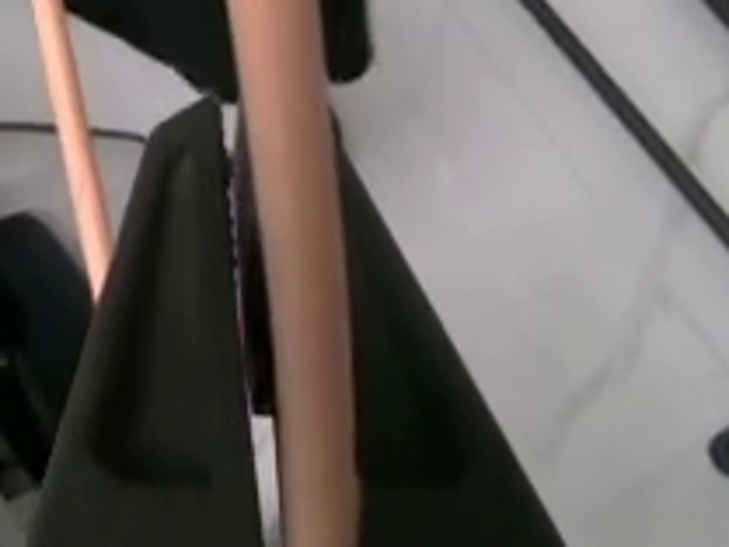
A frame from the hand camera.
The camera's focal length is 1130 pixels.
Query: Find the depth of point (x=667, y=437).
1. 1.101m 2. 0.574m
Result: 1. 1.101m
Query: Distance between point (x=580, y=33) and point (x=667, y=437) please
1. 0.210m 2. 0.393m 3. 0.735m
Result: 2. 0.393m
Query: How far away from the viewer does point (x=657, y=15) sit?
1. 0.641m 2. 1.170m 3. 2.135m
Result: 2. 1.170m
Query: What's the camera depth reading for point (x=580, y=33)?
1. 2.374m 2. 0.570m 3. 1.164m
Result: 3. 1.164m
